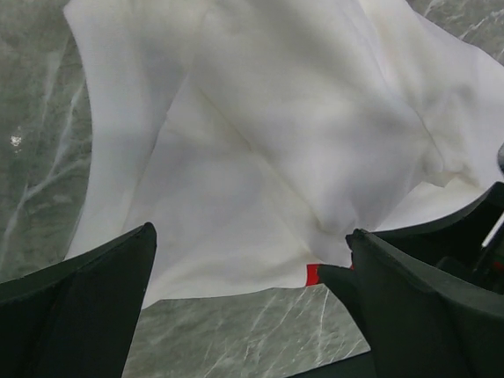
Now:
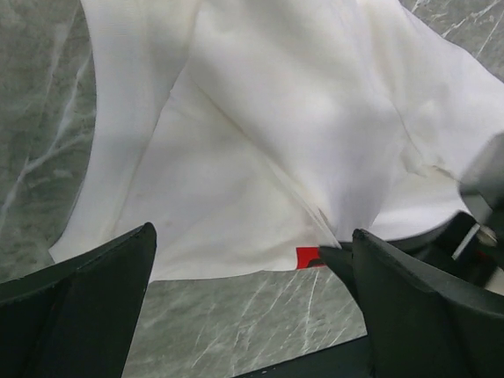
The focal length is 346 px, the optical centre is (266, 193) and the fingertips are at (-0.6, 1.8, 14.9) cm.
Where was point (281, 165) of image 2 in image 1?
[287, 177]
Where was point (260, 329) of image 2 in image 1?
[271, 343]
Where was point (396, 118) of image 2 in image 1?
[416, 120]
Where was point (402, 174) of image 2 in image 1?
[420, 178]
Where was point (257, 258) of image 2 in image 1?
[264, 276]
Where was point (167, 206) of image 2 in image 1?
[169, 225]
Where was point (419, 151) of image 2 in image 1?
[440, 154]
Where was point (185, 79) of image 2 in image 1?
[186, 91]
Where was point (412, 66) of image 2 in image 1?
[427, 71]
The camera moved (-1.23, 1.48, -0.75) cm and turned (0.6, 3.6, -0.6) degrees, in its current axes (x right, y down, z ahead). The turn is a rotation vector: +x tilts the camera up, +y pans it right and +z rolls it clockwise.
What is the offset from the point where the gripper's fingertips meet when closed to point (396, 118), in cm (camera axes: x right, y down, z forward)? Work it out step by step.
Same point in image 1: (416, 120)
Lens distortion: small
With the camera's turn undone = (416, 120) rotated by (-0.6, -3.6, 0.6) degrees = (391, 127)
Shift in y = 127 - 118 = 9 px, too small to triangulate
Depth by eye ≈ 30.3 cm
Right of the camera ≈ 11.5 cm
Down from the camera ≈ -6.7 cm
From the fingertips = (right, down, depth) - fingertips = (11.5, -6.7, 30.3) - (-0.6, 1.8, 14.9) = (12.1, -8.5, 15.4) cm
If I closed now, would that point be between the fingertips? no
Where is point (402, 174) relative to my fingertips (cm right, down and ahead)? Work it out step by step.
Same point in image 1: (420, 178)
Lens distortion: small
With the camera's turn undone = (420, 178) rotated by (-0.6, -3.6, 0.6) degrees = (395, 183)
Shift in y = 183 - 174 = 9 px, too small to triangulate
Depth by eye ≈ 34.8 cm
Right of the camera ≈ 13.8 cm
Down from the camera ≈ -2.0 cm
From the fingertips = (right, down, depth) - fingertips = (13.8, -2.0, 34.8) - (-0.6, 1.8, 14.9) = (14.4, -3.8, 19.9) cm
If I closed now, would that point be between the fingertips? no
